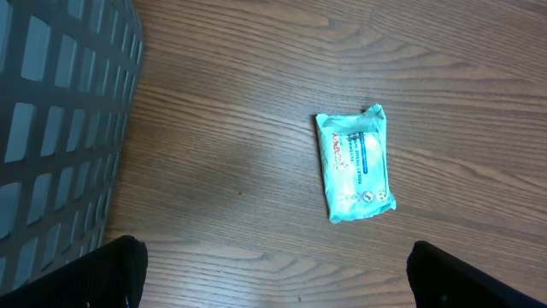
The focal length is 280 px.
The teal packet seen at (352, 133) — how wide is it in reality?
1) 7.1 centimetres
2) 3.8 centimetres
1) 7.1 centimetres
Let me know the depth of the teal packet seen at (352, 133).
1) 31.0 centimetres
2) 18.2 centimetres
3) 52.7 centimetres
1) 31.0 centimetres
